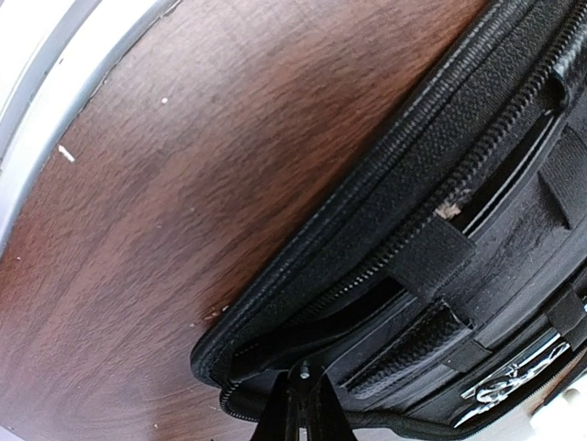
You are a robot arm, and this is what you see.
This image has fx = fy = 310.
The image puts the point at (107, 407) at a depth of 136 mm.
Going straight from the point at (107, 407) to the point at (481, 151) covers 214 mm.
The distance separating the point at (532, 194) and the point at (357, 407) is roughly 118 mm.
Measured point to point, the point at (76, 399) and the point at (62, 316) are 88 mm apart.
